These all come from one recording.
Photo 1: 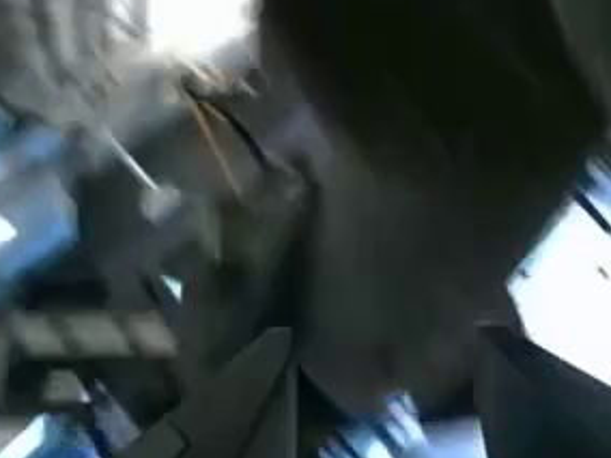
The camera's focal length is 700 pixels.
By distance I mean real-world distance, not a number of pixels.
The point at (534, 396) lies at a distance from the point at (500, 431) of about 14 millimetres.
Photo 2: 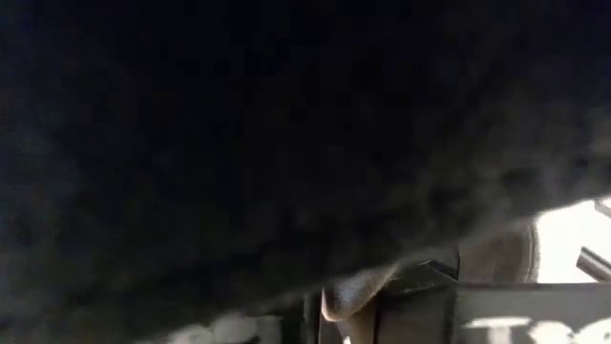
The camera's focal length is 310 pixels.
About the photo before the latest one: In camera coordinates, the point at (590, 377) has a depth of 82 millimetres.
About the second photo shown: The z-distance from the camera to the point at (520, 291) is 34 millimetres.
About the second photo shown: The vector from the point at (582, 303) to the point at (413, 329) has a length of 21 millimetres.
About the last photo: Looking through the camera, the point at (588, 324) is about 35 millimetres away.
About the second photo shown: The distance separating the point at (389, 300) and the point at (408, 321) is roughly 8 millimetres.
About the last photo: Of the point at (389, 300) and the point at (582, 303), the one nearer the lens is the point at (582, 303).
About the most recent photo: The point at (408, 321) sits 48 millimetres from the camera.
